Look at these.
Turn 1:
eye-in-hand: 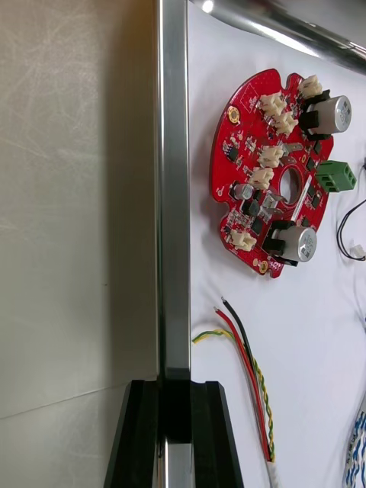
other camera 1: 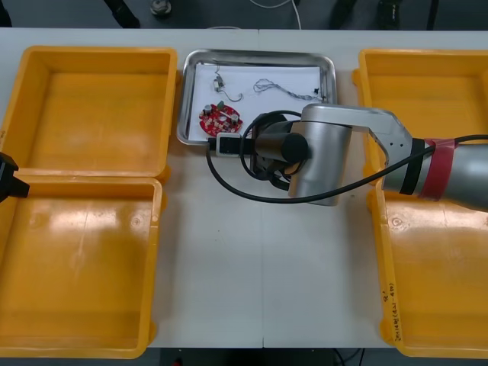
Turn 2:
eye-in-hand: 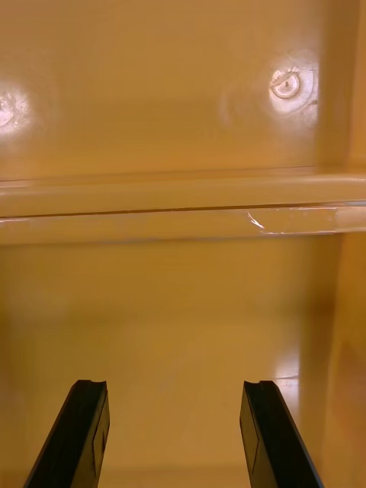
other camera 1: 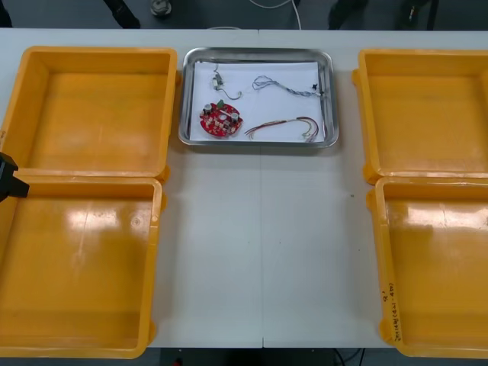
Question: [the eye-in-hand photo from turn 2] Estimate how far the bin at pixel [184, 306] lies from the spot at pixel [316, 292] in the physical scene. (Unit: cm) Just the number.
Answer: 11

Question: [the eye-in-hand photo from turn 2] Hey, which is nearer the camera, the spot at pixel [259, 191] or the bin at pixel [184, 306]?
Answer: spot at pixel [259, 191]

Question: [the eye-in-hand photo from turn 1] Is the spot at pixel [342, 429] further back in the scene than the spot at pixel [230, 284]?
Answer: yes

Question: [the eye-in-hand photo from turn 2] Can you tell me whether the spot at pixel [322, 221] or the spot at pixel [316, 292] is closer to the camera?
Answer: spot at pixel [322, 221]

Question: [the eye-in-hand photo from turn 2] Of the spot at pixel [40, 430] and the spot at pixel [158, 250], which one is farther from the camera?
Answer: spot at pixel [40, 430]

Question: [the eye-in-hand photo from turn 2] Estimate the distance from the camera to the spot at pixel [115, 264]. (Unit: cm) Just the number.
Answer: 24

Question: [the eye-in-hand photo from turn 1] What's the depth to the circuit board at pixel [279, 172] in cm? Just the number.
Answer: 15

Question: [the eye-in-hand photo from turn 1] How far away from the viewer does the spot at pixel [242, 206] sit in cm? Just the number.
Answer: 13

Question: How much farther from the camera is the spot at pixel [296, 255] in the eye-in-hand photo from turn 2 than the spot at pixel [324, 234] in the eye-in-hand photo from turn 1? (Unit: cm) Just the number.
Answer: 6

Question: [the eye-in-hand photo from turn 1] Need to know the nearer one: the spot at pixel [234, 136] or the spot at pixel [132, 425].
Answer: spot at pixel [132, 425]

